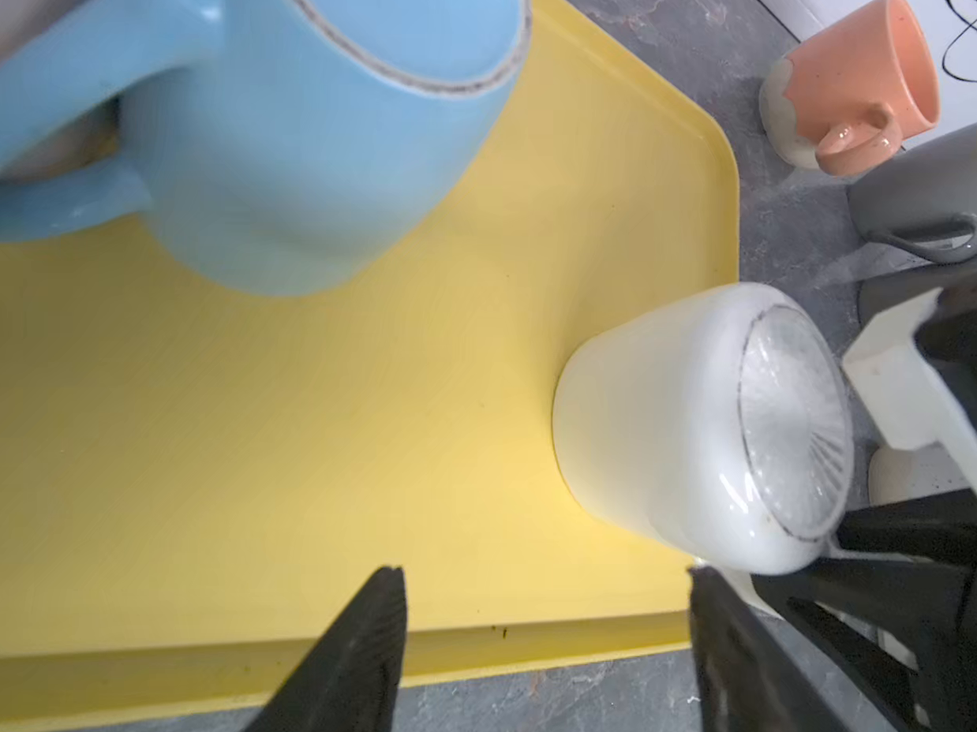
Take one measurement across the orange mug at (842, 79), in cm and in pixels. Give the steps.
Actual span ~ 10.0 cm
Opposite edges: (816, 34), (889, 157)
Span in the image = sqrt((889 - 816)**2 + (157 - 34)**2) = 143 px
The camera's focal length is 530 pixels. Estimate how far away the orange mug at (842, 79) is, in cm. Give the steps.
Depth = focal length * actual span / span in the image = 530 * 10.0 / 143 = 37.1 cm
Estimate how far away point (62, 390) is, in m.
0.13
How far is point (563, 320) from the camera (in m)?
0.24
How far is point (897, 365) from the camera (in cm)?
13.2
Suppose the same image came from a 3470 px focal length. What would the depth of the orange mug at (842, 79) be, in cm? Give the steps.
Depth = focal length * actual span / span in the image = 3470 * 10.0 / 143 = 242.7 cm
